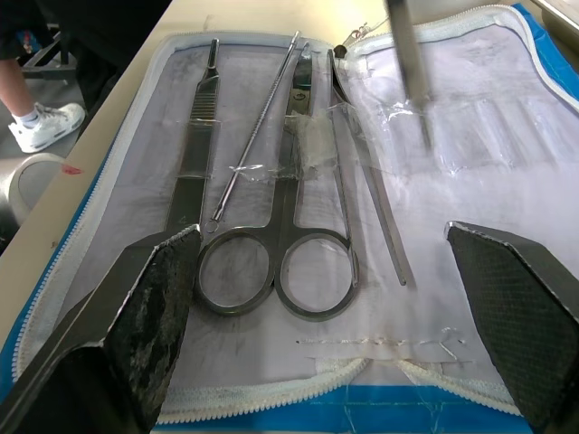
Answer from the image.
Operator: Give me the depth of the flat handle at (196, 127). (Unit: m)
Robot: 0.131
Operator: Let me know the depth of the thin probe at (253, 136). (Unit: m)
Robot: 0.128
Operator: Check the photo: how much farther is the spot at pixel (519, 187) than the spot at pixel (370, 392) (m)?
Robot: 0.028
Operator: Check: the spot at pixel (179, 267) nearer than 0.13 metres to camera? Yes or no?
Robot: Yes.
Operator: Tell me the distance from the viewpoint to the spot at pixel (124, 163). (Unit: m)
Robot: 0.119
Operator: Tell me the distance from the camera to the spot at pixel (124, 119). (Unit: m)
Robot: 0.142
